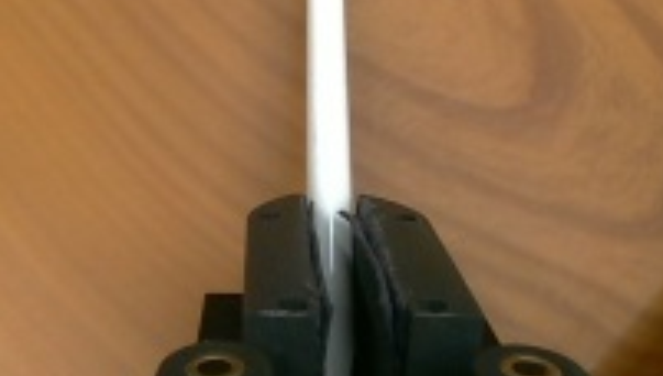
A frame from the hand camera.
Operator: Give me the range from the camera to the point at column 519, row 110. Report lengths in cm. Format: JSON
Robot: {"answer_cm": 13.7}
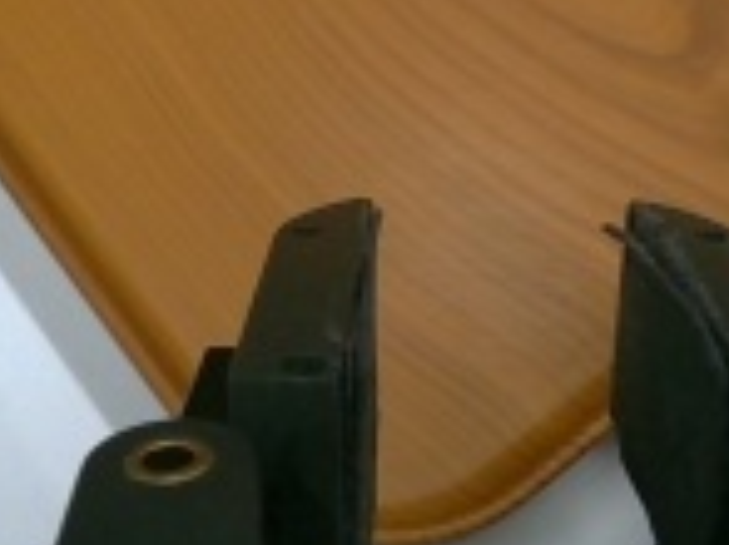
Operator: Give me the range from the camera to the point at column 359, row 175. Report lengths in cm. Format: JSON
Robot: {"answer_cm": 19.7}
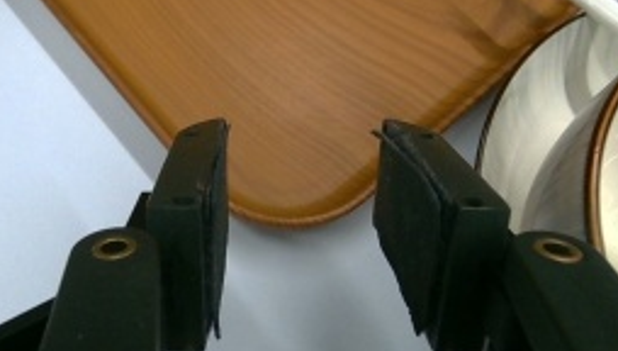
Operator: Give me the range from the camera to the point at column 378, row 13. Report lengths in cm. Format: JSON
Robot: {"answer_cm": 19.7}
